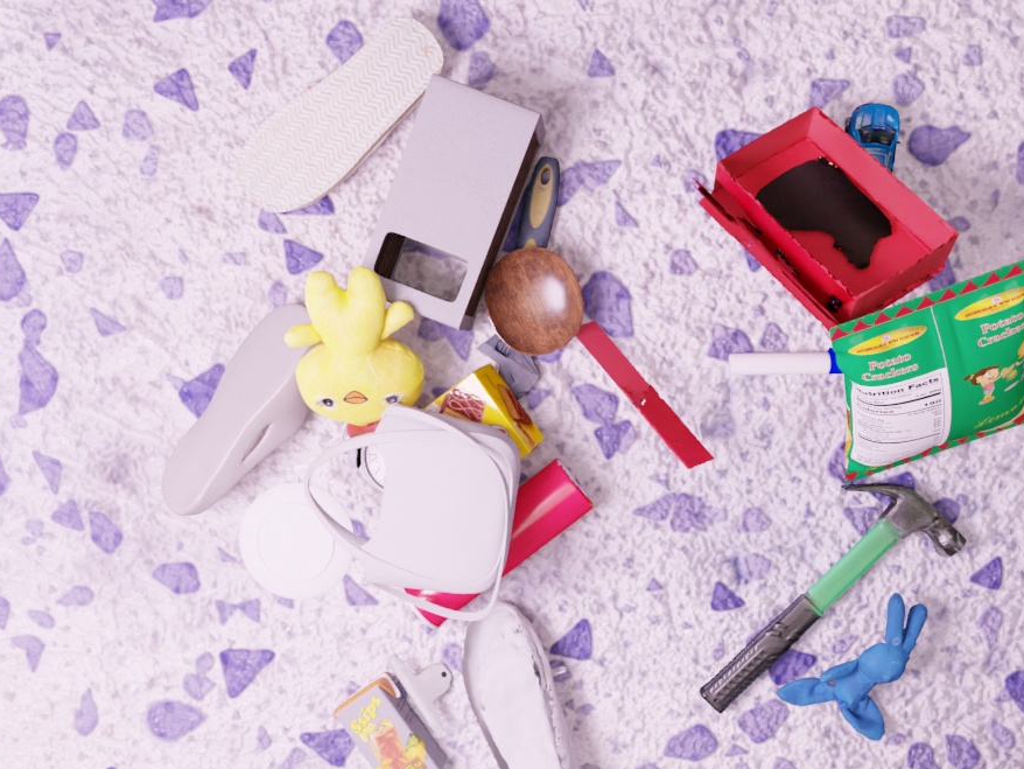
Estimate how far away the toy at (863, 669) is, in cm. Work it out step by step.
Endpoints: (921, 603), (863, 736)
Physical size ≈ 15.4 cm
Size in pixels = √((921 − 863)² + (736 − 603)²) = 145 px
Focal length ≈ 1070 px
Distance from the camera = focal length × physical size / size in pixels = 1070 × 15.4 / 145 = 113.6 cm
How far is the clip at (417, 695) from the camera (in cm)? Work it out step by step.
Endpoints: (432, 664), (432, 734)
Physical size ≈ 8.0 cm
Size in pixels = 734 − 664 = 70 px
Distance from the camera = focal length × physical size / size in pixels = 1070 × 8.0 / 70 = 122.3 cm
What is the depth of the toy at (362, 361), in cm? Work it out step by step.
Endpoints: (354, 267), (353, 435)
Physical size ≈ 17.2 cm
Size in pixels = √((354 − 353)² + (435 − 267)²) = 168 px
Distance from the camera = focal length × physical size / size in pixels = 1070 × 17.2 / 168 = 109.5 cm
